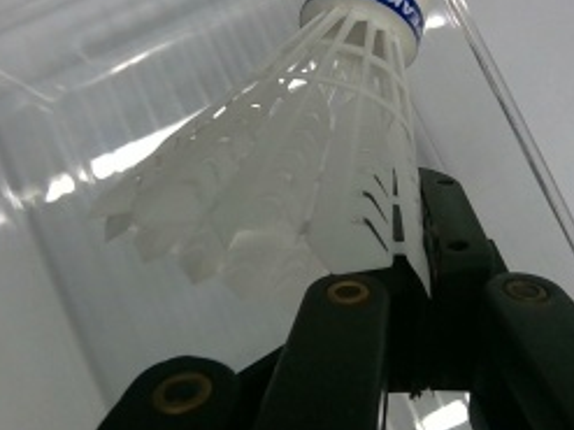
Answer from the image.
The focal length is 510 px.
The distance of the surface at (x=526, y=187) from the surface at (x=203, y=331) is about 130 mm.
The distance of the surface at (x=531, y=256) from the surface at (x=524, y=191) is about 24 mm.
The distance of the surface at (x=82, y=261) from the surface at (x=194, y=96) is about 72 mm.
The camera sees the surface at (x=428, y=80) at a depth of 184 mm.
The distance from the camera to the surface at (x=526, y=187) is 178 mm.
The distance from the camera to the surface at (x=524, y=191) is 178 mm.
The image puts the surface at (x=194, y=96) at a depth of 192 mm.
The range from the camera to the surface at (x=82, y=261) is 194 mm.
